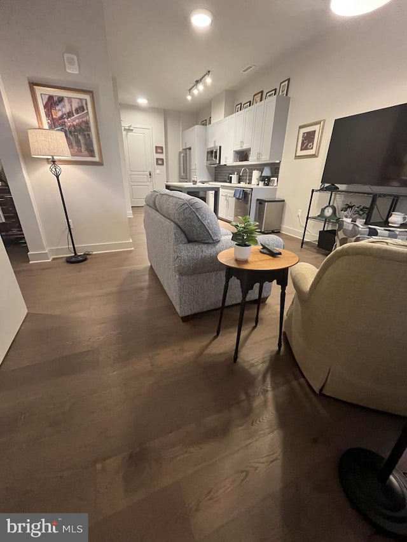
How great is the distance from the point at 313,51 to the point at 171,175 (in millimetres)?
4978

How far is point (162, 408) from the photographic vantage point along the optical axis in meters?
1.11

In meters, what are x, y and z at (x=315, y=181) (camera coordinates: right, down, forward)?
(1.82, -1.46, 3.55)

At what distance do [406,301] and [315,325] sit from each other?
411 millimetres

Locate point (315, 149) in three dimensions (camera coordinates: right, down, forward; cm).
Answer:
(177, -191, 343)

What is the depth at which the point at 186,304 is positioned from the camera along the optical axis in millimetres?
1673

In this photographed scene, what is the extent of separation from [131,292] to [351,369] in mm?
1822

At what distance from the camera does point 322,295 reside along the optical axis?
980mm

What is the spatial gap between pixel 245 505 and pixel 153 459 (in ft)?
1.25

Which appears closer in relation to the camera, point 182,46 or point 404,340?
point 404,340

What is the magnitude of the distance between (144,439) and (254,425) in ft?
1.68

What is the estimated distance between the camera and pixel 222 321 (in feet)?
5.72

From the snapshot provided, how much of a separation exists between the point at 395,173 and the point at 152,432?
11.0 feet

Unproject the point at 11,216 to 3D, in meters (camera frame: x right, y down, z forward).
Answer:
(-2.90, -0.82, 3.28)

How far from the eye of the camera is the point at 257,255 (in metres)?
1.38

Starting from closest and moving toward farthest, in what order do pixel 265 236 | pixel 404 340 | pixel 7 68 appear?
pixel 404 340
pixel 265 236
pixel 7 68

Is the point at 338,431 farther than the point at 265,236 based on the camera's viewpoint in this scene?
No

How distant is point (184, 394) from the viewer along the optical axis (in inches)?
46.3

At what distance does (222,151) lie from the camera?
17.7 ft

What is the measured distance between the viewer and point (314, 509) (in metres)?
0.78

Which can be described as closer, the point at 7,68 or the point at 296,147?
the point at 7,68

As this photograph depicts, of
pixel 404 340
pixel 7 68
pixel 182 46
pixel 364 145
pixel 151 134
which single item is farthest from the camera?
pixel 151 134

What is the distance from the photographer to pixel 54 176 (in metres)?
2.71
